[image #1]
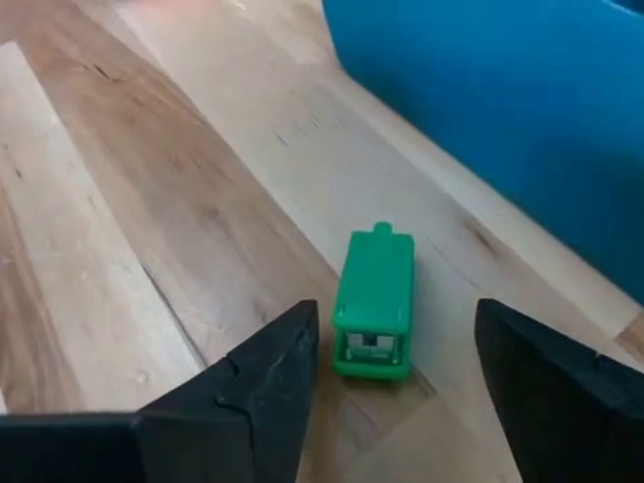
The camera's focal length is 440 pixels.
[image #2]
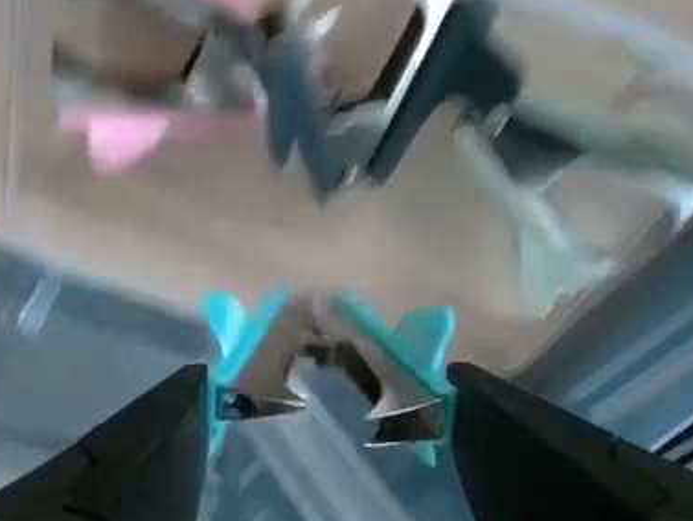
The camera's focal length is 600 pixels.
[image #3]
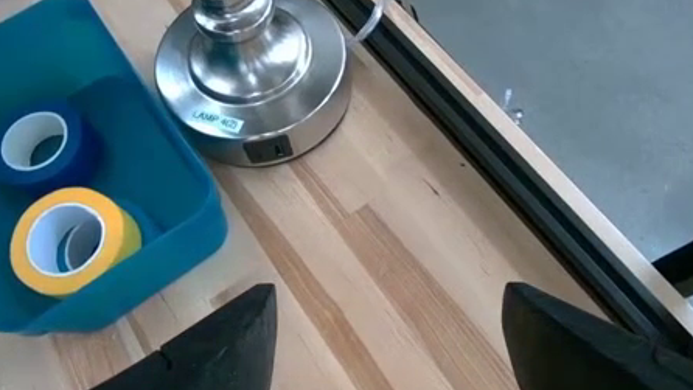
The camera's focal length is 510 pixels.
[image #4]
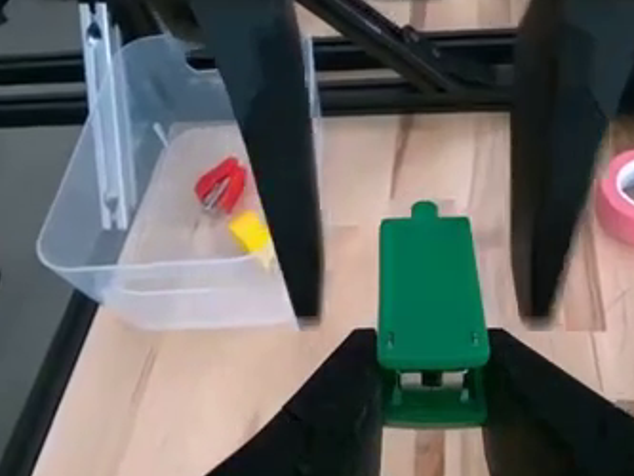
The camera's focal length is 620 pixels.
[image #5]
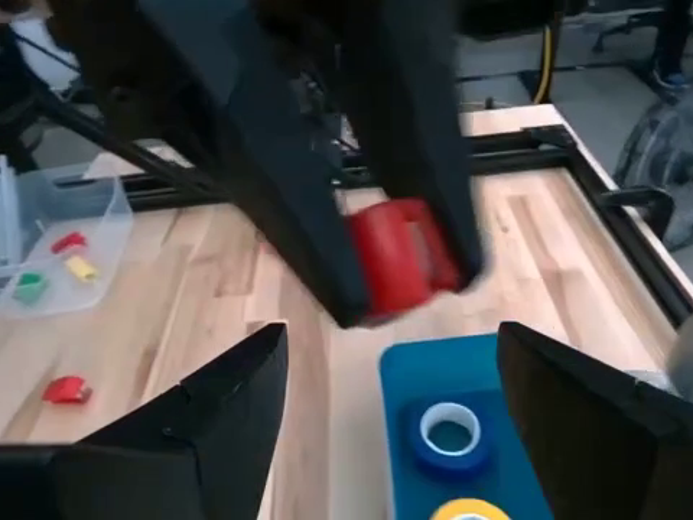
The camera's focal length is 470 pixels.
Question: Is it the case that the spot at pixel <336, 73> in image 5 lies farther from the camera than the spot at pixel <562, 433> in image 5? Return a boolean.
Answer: true

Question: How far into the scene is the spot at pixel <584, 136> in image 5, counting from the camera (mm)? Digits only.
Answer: 2197

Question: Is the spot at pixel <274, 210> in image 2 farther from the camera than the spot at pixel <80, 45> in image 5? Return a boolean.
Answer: true

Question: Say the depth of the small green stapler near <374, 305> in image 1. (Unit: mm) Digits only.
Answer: 102

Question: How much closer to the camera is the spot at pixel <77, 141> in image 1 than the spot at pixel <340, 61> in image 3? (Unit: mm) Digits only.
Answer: 158

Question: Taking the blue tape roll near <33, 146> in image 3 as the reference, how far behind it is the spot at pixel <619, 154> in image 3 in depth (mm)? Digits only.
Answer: 904

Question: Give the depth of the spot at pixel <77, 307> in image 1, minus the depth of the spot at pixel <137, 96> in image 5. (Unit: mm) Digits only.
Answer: 32

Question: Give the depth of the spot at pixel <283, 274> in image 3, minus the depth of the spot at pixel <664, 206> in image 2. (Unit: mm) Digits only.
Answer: 128

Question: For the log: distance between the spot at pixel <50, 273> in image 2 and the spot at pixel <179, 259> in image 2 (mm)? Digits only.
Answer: 43

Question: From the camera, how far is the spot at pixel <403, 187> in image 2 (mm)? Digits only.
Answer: 170

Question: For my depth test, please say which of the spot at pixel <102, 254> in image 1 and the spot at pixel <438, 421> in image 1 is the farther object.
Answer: spot at pixel <102, 254> in image 1

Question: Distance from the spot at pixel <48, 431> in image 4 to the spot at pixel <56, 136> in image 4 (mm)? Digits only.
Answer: 1787

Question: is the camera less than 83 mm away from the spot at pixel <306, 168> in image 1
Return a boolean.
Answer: false

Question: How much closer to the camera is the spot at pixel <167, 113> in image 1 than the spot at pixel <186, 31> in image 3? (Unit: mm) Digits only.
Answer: 165

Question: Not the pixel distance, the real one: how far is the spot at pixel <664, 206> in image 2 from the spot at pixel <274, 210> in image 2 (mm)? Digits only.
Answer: 111

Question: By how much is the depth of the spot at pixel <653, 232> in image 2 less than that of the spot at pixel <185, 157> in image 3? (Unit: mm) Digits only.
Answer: 148

